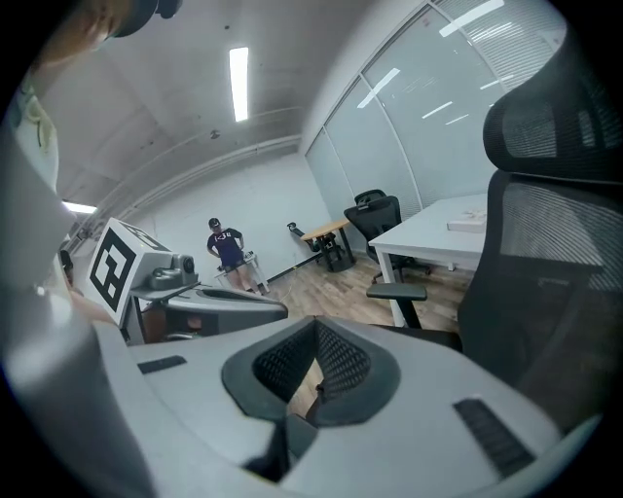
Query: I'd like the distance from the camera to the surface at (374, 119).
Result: 1.28 m.
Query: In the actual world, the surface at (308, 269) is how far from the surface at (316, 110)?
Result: 3.00 m.
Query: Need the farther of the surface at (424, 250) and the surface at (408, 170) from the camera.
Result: The surface at (408, 170).
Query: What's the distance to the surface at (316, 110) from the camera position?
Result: 1.95 m.
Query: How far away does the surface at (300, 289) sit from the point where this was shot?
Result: 2.33 m.
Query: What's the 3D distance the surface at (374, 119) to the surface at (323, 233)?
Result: 1.57 m.
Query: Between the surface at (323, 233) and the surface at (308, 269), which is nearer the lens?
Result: The surface at (323, 233).
